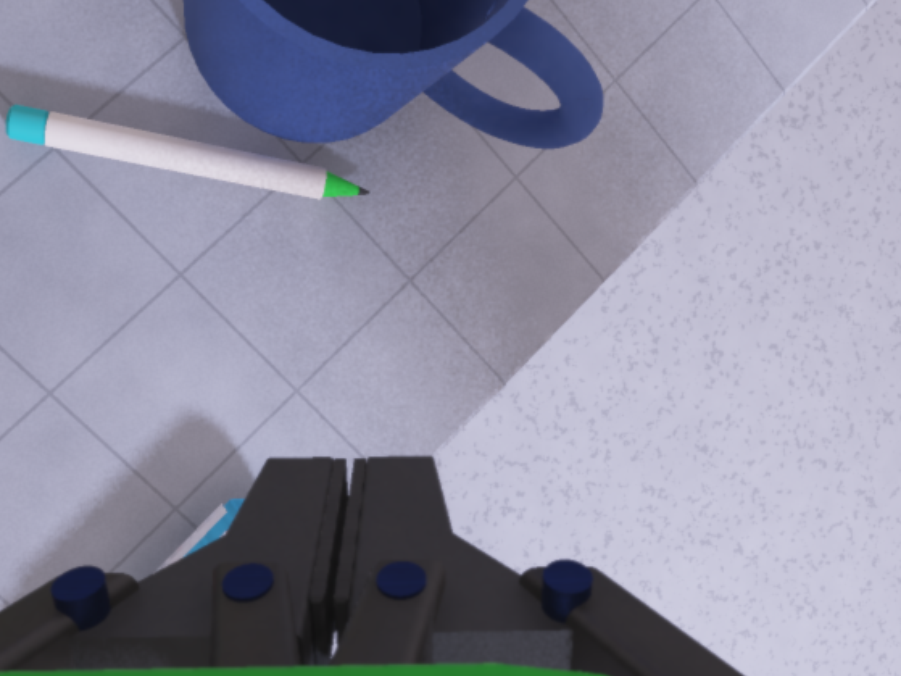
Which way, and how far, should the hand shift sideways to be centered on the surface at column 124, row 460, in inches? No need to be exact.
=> Left by 3 in
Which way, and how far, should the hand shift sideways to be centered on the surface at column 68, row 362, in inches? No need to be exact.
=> Left by 4 in
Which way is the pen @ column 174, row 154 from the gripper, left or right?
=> Left
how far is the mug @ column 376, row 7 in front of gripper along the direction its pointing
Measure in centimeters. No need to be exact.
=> 18 cm
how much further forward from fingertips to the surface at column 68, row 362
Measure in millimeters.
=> 127 mm
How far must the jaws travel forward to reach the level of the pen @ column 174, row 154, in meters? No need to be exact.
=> 0.15 m
